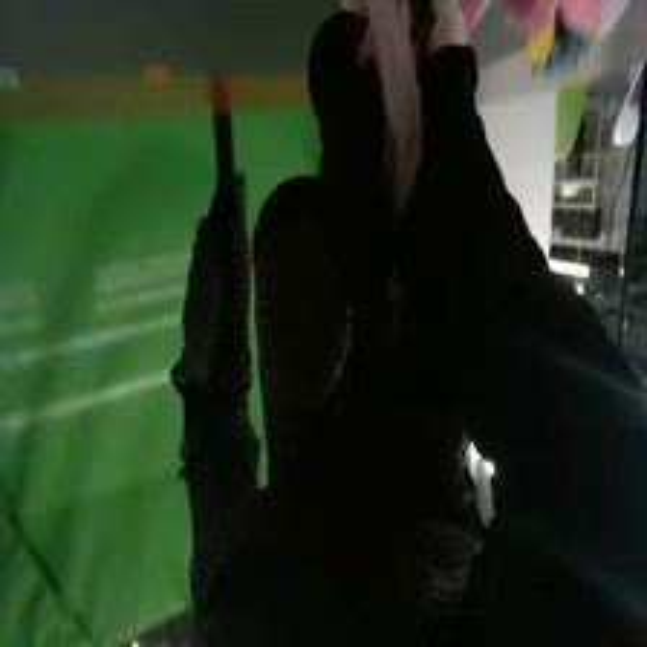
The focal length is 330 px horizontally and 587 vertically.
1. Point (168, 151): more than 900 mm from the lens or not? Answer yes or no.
yes
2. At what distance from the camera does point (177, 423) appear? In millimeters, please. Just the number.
1228
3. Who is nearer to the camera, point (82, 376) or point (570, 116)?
point (82, 376)
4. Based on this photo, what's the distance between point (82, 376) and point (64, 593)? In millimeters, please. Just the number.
465
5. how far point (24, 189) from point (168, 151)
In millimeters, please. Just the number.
393
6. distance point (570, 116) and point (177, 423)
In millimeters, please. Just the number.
2242
